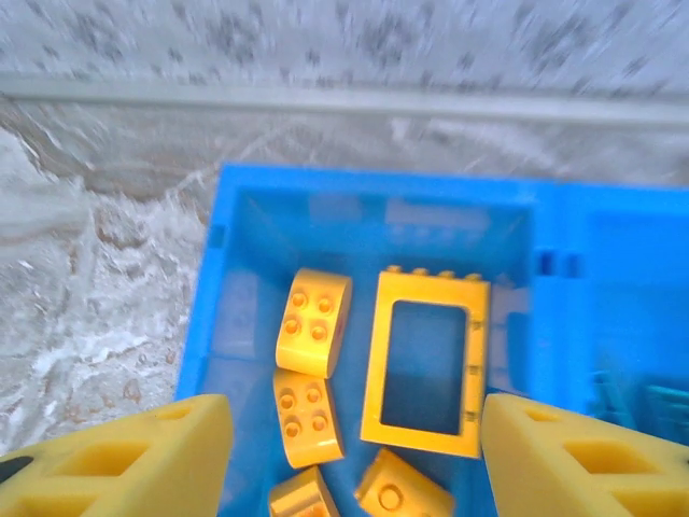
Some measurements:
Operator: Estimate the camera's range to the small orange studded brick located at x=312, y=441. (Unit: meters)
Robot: 0.245 m
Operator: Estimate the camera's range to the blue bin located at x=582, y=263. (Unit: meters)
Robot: 0.167 m
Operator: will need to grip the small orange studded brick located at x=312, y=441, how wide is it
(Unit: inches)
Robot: 1.3 in
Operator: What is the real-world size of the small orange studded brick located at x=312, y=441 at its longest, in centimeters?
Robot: 5.2 cm
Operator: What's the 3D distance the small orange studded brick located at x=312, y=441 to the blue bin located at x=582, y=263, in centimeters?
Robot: 17.3 cm
